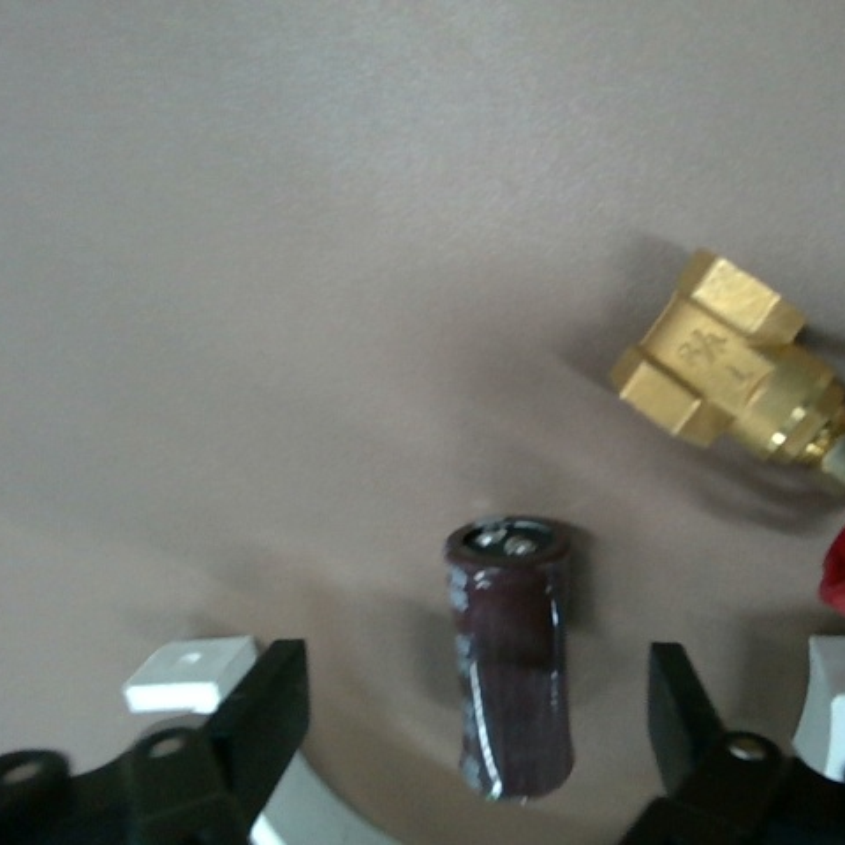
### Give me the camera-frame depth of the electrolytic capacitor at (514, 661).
15.3 cm

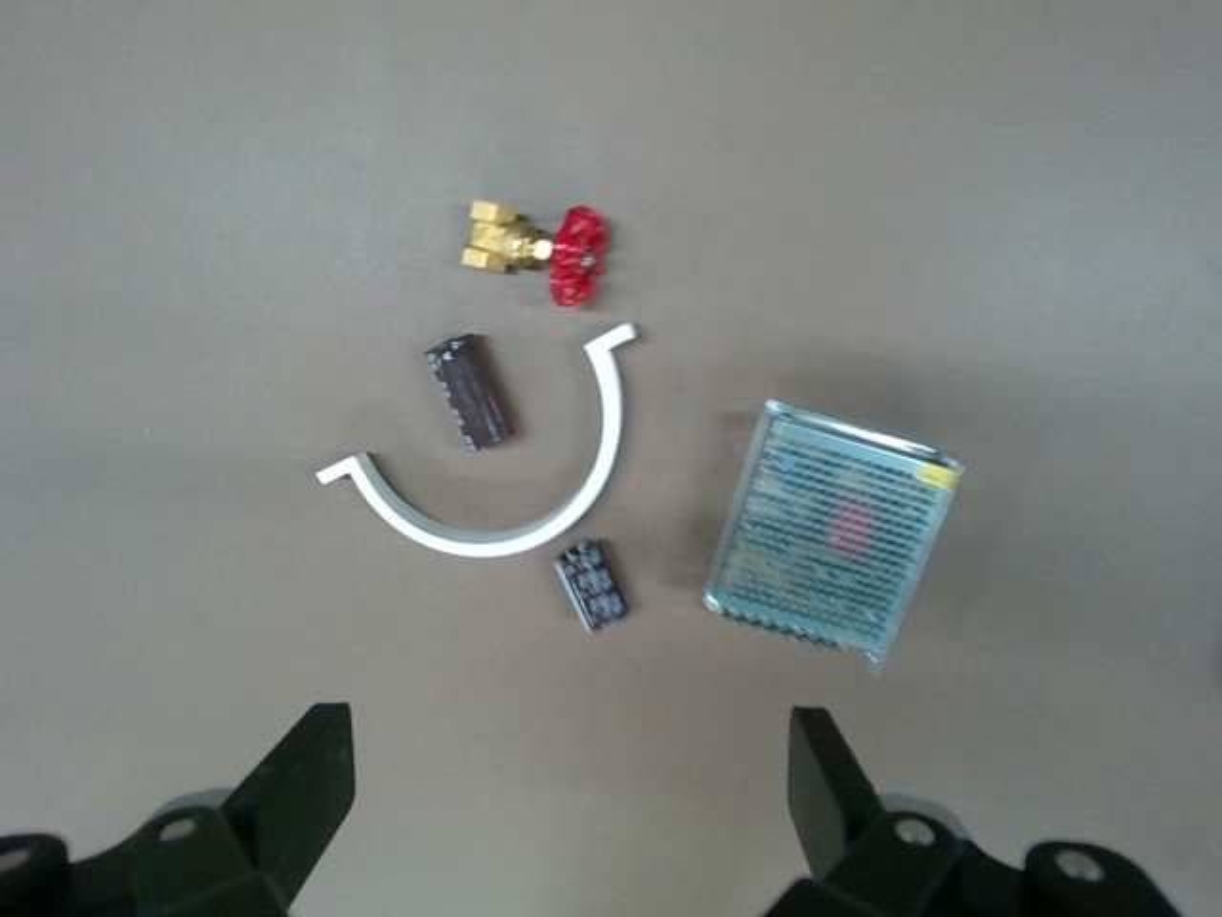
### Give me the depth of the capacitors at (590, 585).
43.2 cm

